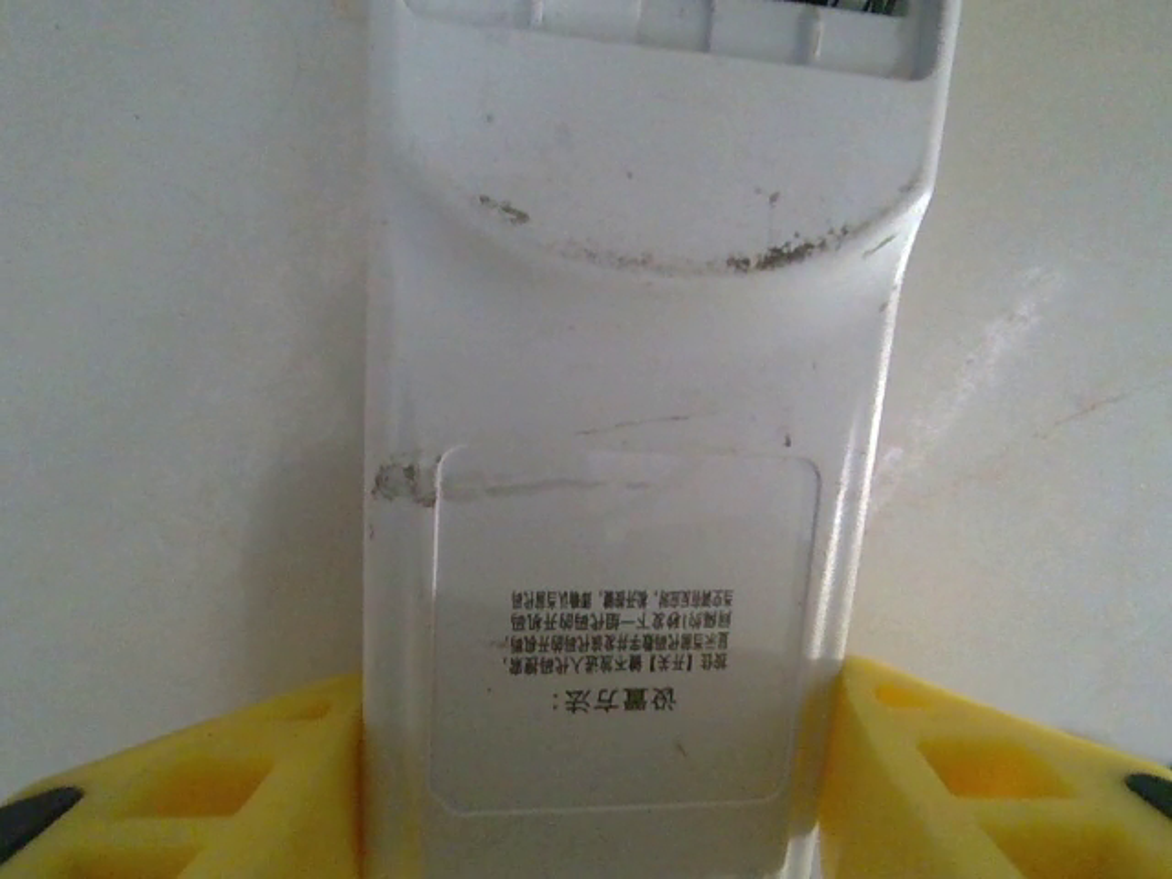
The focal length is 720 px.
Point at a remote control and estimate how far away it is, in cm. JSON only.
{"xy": [632, 420], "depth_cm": 7.1}
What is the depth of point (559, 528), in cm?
7.2
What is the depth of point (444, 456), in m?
0.069
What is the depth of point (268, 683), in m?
0.091
